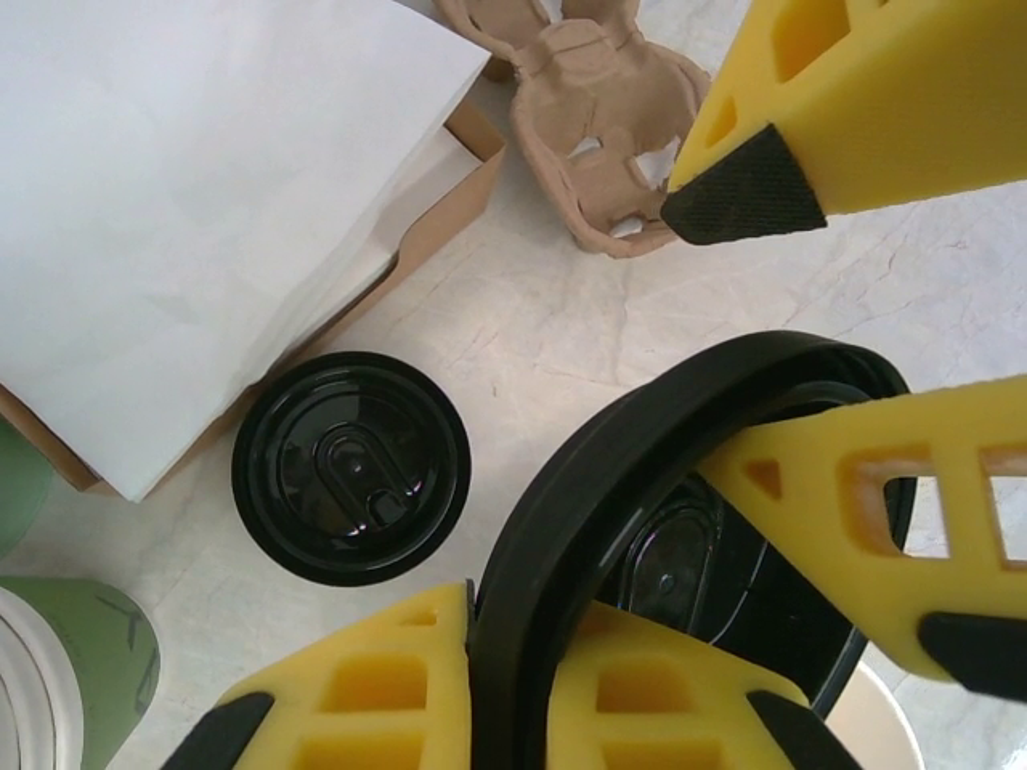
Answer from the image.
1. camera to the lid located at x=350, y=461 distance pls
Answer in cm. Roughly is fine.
From where the picture was taken, the lid located at x=350, y=461 is about 26 cm away.
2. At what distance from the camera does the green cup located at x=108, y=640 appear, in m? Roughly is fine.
From the viewpoint of this photo, the green cup located at x=108, y=640 is 0.19 m away.
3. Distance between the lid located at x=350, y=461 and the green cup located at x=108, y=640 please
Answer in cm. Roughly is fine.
Straight-line distance, the lid located at x=350, y=461 to the green cup located at x=108, y=640: 10 cm.
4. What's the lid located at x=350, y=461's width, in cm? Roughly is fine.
For the lid located at x=350, y=461, the width is 9 cm.
